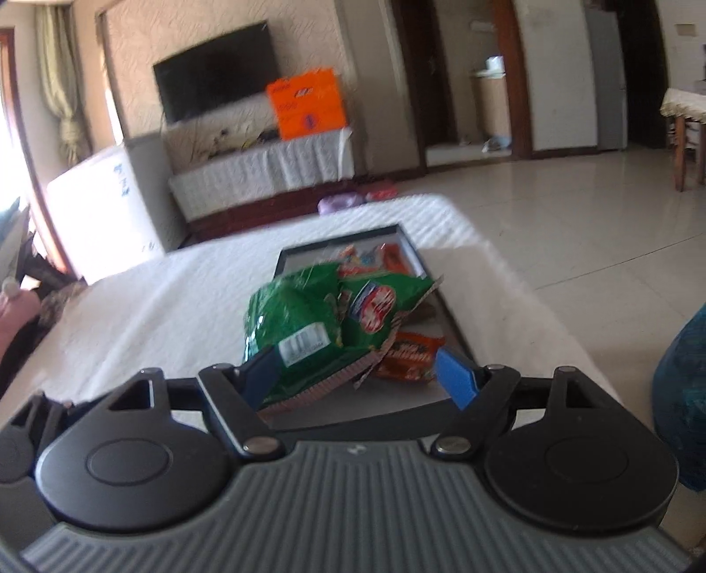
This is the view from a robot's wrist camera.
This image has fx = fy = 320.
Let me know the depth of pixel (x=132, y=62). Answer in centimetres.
164.9 centimetres.
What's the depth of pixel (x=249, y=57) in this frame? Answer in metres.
1.763 metres.
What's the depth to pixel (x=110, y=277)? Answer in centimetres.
64.7 centimetres.
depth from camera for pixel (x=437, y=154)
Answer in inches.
113.1 inches.
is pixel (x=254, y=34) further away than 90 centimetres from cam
Yes.
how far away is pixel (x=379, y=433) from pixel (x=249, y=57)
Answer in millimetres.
2322 millimetres.
